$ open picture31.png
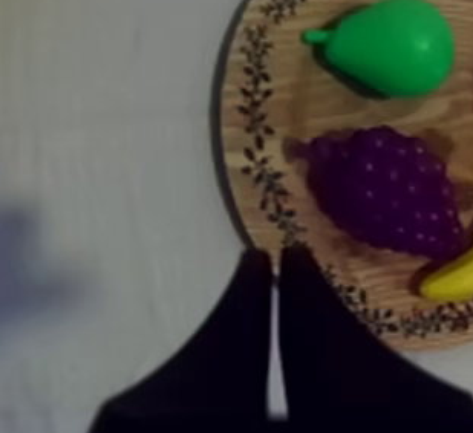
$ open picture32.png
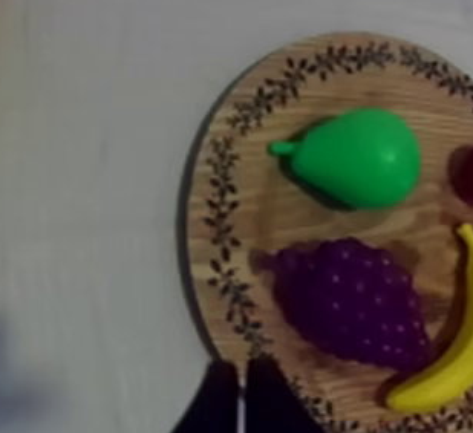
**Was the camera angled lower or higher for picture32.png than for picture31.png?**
higher

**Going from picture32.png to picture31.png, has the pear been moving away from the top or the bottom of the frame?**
the bottom

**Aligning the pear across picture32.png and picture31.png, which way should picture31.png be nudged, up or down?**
down

